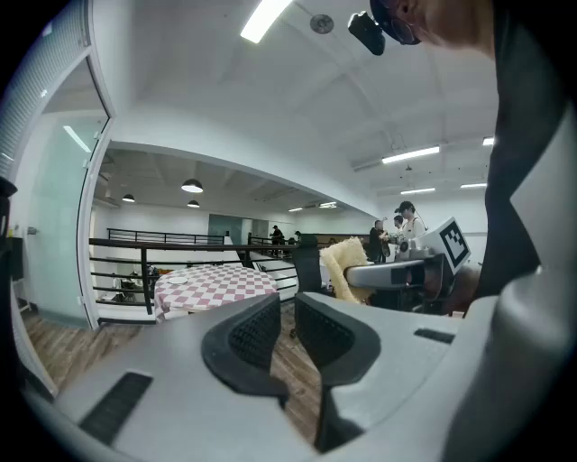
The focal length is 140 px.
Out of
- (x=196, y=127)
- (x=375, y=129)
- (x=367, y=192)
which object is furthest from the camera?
(x=367, y=192)

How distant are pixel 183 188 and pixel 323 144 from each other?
3.541 m

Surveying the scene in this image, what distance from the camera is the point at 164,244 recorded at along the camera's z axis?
1.266m

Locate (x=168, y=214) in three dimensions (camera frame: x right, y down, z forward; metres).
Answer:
(-5.481, -0.647, 5.175)

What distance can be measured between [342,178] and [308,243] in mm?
2825

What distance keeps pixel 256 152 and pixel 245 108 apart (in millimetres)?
898

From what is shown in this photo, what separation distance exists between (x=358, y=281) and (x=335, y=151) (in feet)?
13.303

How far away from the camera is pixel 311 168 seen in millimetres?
2759

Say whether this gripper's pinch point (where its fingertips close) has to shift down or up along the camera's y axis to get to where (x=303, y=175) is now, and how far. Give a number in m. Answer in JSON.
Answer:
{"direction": "up", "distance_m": 1.092}

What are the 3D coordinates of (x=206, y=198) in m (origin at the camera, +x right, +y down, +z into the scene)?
(-3.854, -1.457, 5.961)

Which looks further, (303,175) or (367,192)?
(367,192)

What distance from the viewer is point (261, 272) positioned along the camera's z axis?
1.405 metres

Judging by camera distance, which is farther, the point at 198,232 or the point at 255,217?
the point at 255,217

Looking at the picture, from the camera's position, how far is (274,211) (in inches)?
297.14

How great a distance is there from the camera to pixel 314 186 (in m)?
2.739

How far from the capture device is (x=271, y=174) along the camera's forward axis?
6.973ft

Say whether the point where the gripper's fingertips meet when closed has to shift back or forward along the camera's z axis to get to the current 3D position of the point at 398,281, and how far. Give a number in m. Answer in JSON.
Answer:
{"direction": "forward", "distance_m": 0.028}

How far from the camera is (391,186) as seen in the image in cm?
450.0

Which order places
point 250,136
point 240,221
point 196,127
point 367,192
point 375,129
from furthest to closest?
point 240,221 > point 367,192 > point 375,129 > point 250,136 > point 196,127

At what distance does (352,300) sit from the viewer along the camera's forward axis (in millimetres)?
159

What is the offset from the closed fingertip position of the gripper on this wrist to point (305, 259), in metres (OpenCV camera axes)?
(0.213, 0.305, 1.420)

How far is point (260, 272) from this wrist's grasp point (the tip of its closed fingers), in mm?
1387

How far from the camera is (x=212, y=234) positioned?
6.481 metres

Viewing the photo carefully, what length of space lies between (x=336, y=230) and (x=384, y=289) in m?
6.753

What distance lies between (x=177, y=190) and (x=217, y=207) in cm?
205.8

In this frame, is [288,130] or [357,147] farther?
[357,147]

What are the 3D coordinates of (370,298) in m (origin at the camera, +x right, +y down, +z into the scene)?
(0.121, 0.101, 0.166)
